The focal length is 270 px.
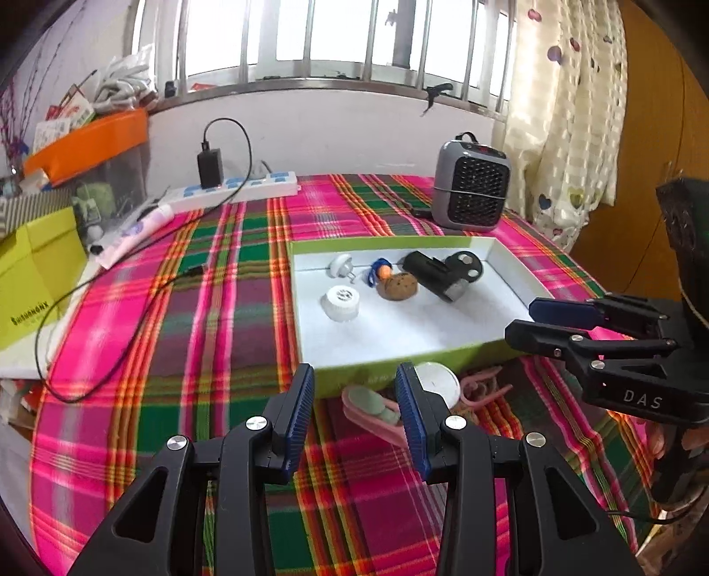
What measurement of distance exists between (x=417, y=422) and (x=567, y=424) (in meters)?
0.18

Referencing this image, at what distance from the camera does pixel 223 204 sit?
1.315 feet

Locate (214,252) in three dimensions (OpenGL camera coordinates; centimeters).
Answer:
(-16.8, 5.8, -29.3)

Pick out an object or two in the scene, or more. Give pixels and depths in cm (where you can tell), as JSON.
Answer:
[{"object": "white jar", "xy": [340, 302], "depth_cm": 21.5}, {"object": "white lid", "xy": [438, 380], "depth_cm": 15.6}, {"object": "blue-orange charm", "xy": [380, 270], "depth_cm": 25.5}, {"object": "green-rimmed white tray", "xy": [421, 352]}, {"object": "charger", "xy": [210, 169], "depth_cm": 37.7}, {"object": "black box", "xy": [432, 275], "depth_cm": 25.5}]

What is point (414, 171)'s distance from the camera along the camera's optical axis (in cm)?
64.8

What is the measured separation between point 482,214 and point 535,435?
0.36m

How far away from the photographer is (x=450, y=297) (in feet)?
0.81

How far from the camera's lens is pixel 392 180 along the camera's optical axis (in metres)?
0.55

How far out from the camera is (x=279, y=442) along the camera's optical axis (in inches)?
2.82

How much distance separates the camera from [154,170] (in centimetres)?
45.2

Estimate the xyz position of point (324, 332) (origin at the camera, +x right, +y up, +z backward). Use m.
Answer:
(-0.024, -0.025, -0.216)

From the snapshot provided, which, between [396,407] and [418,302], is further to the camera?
[418,302]

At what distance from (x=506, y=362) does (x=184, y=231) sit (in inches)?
16.89

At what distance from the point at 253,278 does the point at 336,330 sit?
10.7 centimetres

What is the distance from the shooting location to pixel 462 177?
0.32m

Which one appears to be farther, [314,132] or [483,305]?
[314,132]

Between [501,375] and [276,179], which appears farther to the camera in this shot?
[276,179]

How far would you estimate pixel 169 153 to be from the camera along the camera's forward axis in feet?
1.46
